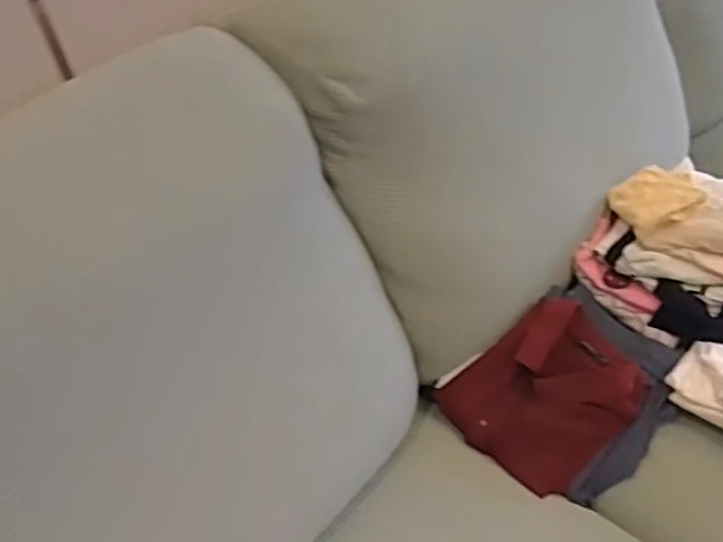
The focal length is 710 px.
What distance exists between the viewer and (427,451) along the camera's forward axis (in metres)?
0.99

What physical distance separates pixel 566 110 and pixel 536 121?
2.20 inches

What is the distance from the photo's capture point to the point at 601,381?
3.157ft

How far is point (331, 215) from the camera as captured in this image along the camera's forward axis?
0.96 metres

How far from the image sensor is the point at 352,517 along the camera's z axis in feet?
3.10

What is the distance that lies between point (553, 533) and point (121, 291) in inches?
25.35

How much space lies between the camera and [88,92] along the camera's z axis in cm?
86.4

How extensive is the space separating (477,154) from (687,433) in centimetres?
59.2

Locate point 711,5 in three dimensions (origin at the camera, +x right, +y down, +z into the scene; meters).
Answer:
(0.683, -0.519, 1.394)

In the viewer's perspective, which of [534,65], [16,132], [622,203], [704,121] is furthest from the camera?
[704,121]

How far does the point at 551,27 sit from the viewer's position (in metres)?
1.24

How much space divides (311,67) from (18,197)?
0.39m

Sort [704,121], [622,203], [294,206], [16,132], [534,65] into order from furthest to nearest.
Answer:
[704,121] → [534,65] → [622,203] → [294,206] → [16,132]

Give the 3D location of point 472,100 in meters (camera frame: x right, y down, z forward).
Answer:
(0.201, -0.310, 1.291)

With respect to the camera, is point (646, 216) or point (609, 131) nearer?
point (646, 216)

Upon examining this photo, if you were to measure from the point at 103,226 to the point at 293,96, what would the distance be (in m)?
0.31

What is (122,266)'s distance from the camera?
3.214 ft

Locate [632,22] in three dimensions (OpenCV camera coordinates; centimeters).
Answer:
(47.3, -43.3, 124.3)

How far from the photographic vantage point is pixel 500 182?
130.8 cm

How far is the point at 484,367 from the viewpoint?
1038 mm

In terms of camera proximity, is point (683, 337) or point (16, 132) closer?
point (16, 132)

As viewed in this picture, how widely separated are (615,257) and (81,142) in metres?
0.77

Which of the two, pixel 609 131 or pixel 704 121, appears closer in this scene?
pixel 609 131
